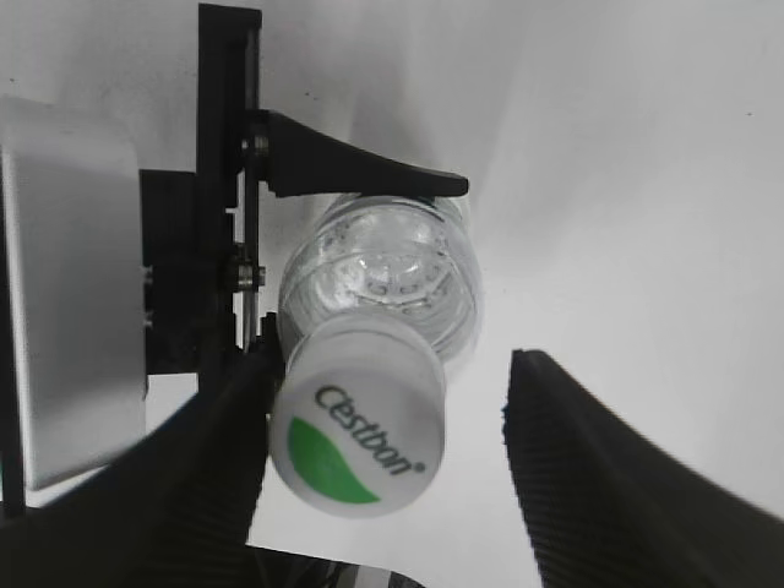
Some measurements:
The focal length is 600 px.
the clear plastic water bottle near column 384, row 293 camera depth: 160 millimetres
